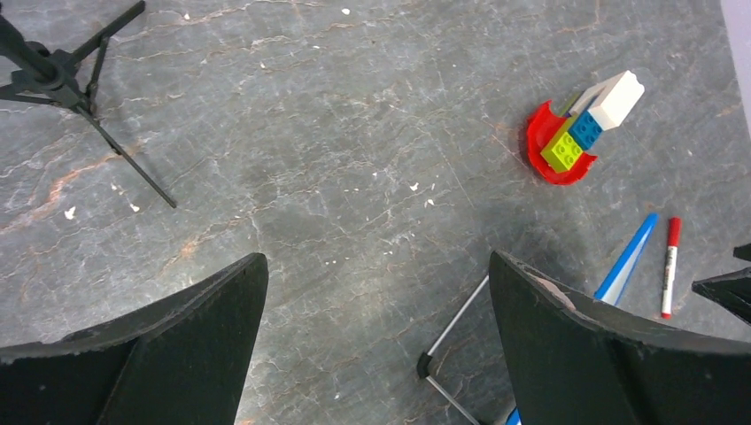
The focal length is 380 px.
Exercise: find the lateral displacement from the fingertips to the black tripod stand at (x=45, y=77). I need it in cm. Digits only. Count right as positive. -22.4
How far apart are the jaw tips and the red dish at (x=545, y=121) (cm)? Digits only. 38.3
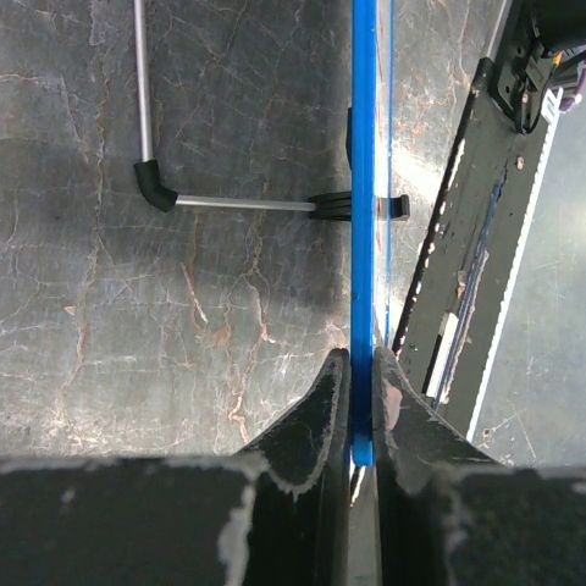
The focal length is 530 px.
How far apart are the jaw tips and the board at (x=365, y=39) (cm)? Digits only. 8.3
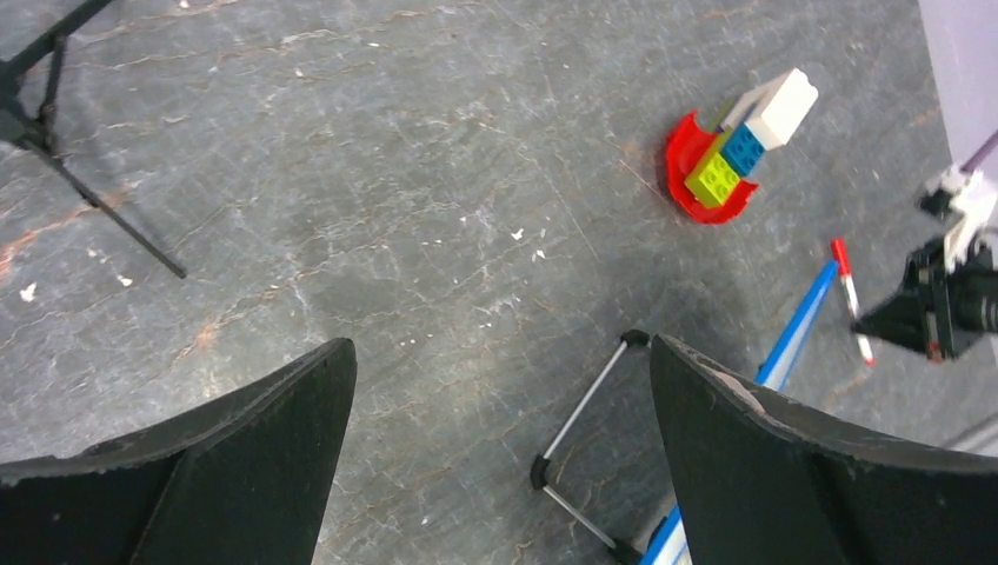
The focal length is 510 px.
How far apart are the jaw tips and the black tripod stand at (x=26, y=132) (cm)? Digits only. 27.6
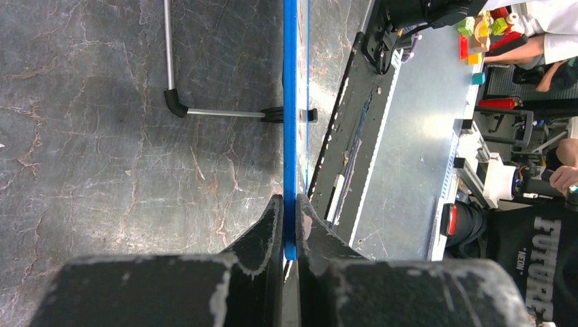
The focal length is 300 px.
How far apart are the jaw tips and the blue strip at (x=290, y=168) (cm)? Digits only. 2.4
